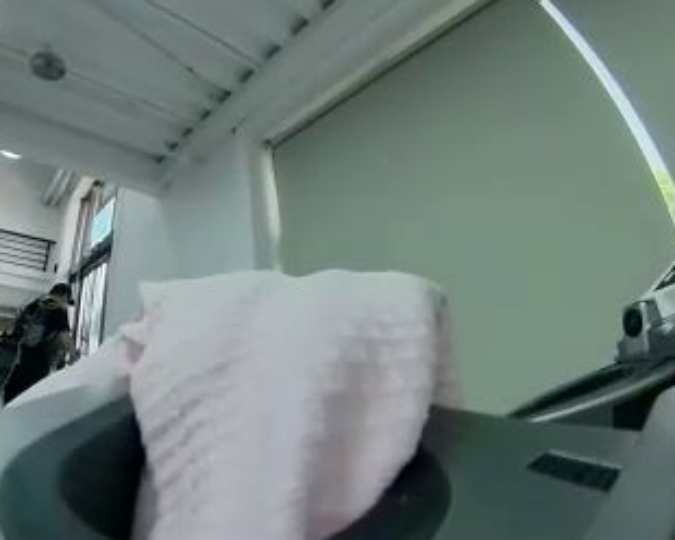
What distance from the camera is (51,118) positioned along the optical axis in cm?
164.6

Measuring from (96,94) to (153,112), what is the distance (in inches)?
17.44

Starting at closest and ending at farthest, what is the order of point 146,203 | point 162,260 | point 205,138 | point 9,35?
point 9,35
point 205,138
point 162,260
point 146,203

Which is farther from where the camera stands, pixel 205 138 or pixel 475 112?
pixel 205 138

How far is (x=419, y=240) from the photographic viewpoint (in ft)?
5.058

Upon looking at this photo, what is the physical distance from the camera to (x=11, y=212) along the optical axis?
3.515 metres

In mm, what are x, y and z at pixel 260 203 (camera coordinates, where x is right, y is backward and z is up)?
(-457, -1948, 401)

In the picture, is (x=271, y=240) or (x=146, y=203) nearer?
(x=271, y=240)

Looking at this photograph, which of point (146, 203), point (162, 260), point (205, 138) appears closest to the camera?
point (205, 138)

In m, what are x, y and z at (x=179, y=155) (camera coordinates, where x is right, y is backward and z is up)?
(-1.239, -2.326, 0.919)

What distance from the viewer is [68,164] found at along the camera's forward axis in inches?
73.74

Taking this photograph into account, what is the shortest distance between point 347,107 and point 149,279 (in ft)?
7.055

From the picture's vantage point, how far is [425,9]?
1415 millimetres

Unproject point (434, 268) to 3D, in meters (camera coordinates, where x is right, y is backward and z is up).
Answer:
(0.415, -1.492, 0.000)

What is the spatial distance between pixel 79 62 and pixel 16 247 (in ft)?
14.197

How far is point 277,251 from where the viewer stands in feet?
6.396

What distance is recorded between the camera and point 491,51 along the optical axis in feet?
4.544

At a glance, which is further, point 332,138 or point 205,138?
point 205,138

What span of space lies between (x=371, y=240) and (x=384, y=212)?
0.151 metres

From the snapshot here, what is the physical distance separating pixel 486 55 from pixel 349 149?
83.9 cm

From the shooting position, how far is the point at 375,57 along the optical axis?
1640 mm

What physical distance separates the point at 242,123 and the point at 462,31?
1.437 m

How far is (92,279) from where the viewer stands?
14.784 ft
